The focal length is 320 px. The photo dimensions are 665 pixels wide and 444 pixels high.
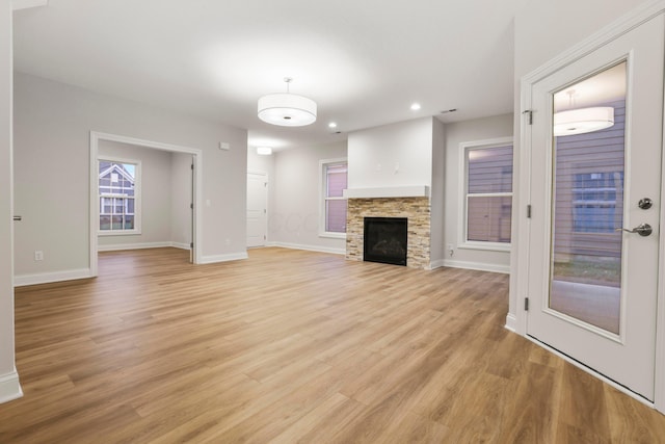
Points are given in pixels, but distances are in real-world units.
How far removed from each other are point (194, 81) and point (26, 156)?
237 centimetres

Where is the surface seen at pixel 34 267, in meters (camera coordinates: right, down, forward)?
(-3.94, 0.60, 4.23)

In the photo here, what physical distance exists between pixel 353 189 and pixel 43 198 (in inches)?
193

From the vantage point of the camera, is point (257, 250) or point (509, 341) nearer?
point (509, 341)

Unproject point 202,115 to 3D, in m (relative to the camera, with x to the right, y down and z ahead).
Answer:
(-2.39, -1.94, 5.86)

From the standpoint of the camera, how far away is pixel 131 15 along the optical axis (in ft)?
9.35

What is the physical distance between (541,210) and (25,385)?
3.49 m

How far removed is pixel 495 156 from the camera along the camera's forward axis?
578 centimetres

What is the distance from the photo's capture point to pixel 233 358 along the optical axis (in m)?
2.15

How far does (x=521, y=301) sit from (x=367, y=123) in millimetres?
4486

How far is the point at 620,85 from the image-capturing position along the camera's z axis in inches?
73.9

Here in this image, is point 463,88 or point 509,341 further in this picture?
point 463,88

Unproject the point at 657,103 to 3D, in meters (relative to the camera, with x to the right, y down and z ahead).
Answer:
(1.70, -0.62, 1.67)

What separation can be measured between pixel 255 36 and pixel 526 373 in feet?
11.8

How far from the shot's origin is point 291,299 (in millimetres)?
3613

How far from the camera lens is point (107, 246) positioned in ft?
25.5

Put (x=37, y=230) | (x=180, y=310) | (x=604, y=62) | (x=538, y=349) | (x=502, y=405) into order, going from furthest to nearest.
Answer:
(x=37, y=230)
(x=180, y=310)
(x=538, y=349)
(x=604, y=62)
(x=502, y=405)

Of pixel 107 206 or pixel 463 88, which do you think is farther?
pixel 107 206

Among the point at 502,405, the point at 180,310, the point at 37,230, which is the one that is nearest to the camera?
the point at 502,405

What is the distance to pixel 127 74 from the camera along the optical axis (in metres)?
4.07

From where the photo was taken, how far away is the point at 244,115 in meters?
5.79

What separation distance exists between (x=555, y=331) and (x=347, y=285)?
2.50m

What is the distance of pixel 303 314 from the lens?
3.09m
